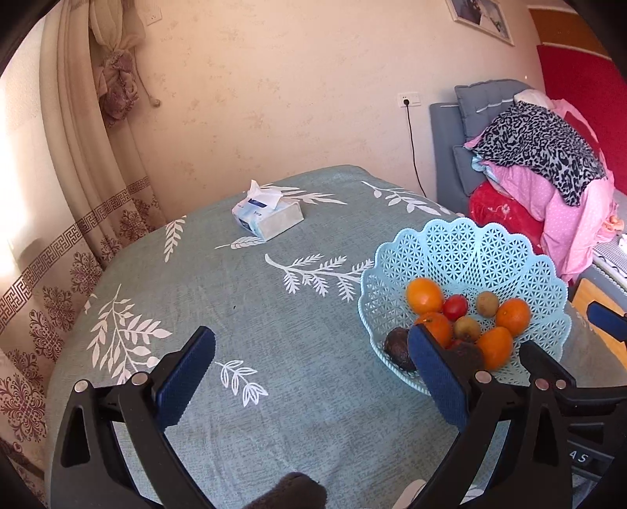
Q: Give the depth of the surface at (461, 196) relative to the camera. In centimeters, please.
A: Around 130.4 cm.
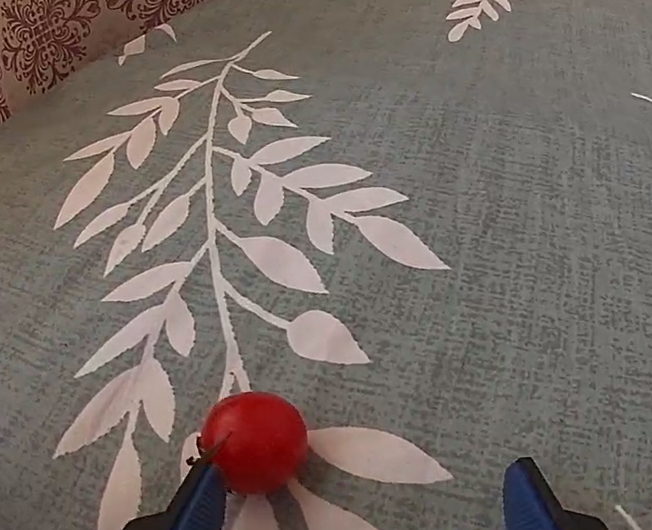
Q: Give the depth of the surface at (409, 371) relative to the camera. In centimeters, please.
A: Around 15.4 cm.
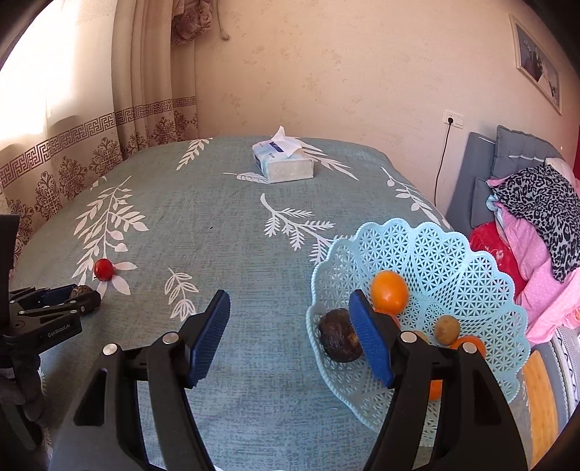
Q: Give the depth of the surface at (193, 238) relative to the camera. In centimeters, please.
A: Around 27.9 cm.
